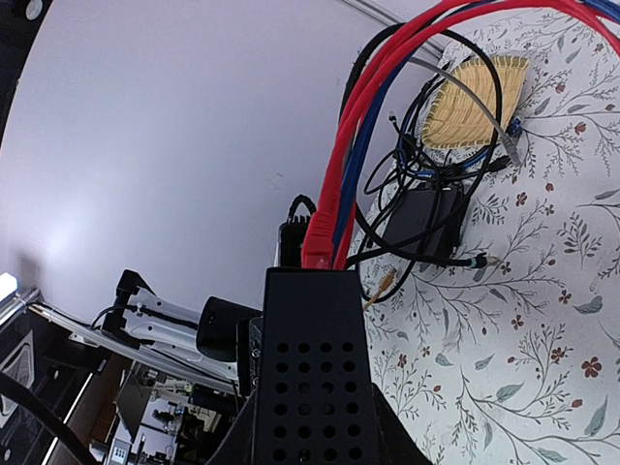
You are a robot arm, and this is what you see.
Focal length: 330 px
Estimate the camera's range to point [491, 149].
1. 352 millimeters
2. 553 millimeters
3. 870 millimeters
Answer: 1
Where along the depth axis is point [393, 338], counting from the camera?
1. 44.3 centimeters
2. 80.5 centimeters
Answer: 1
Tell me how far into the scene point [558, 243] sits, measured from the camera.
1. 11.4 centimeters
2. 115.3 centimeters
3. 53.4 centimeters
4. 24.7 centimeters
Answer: 4
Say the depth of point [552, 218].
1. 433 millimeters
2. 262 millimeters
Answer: 2
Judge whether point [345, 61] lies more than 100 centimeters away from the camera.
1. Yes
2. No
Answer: 2
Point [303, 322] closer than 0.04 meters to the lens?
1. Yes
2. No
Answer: 2
